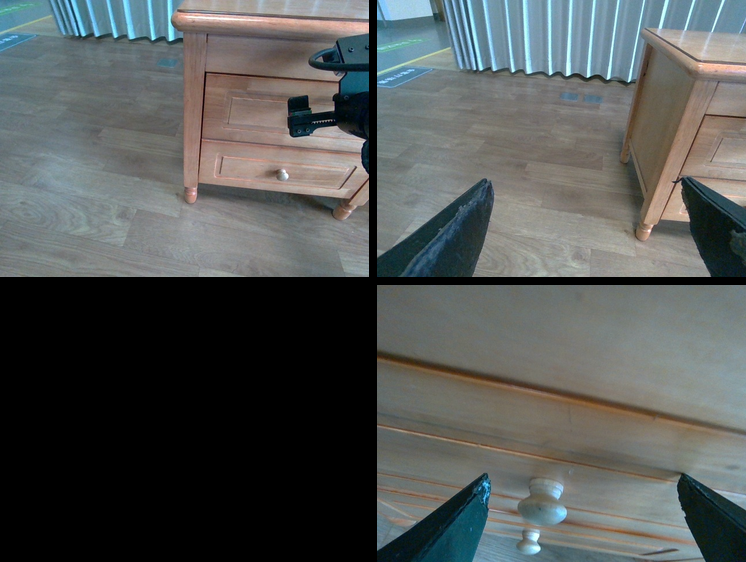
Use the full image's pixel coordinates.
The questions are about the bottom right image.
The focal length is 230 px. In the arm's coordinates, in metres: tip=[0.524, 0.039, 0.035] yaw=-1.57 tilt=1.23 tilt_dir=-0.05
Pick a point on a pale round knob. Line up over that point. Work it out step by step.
Pale round knob: at (542, 501)
Spot straight below the gripper: (579, 477)
Gap right in the image ~ -0.015 m
Gap up in the image ~ -0.006 m
Image right, in the arm's axes = (cos(yaw), sin(yaw)) = (cos(-1.57), sin(-1.57)) = (0.001, -1.000)
Image up, in the arm's axes = (-sin(yaw), cos(yaw)) = (1.000, 0.001)
Move = gap right * image right + gap up * image up = -0.015 * (0.001, -1.000) + (-0.006) * (1.000, 0.001) = (-0.006, 0.015) m
Goal = tip + move = (0.524, 0.039) + (-0.006, 0.015) = (0.518, 0.054) m
Distance to move = sqrt((-0.006)**2 + 0.015**2) = 0.016 m
Lined up before the move (within 0.02 m)? 0.016 < 0.02, so yes
